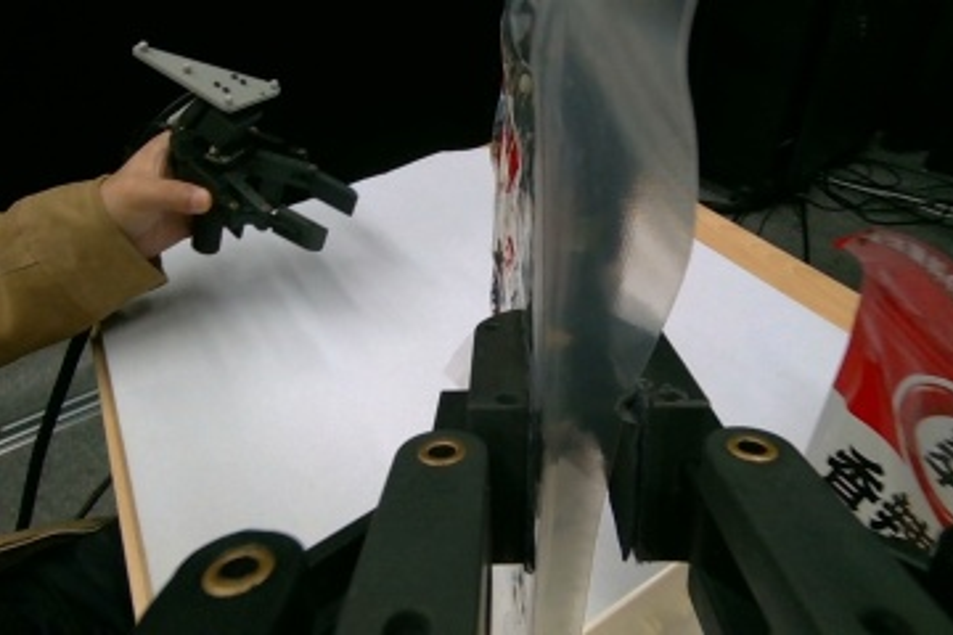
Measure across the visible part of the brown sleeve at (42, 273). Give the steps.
True span ≈ 10.8 cm
Opposite edges: (19, 203), (64, 336)
Apparent span = sqrt((64 - 19)^2 + (336 - 203)^2) = 140 px
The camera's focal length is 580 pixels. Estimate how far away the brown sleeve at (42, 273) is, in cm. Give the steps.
Depth = focal length * true span / apparent span = 580 * 10.8 / 140 = 44.7 cm
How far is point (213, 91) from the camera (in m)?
0.422
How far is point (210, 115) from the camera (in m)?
0.428
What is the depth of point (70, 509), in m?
1.123
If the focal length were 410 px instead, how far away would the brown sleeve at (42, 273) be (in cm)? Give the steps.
Depth = focal length * true span / apparent span = 410 * 10.8 / 140 = 31.6 cm
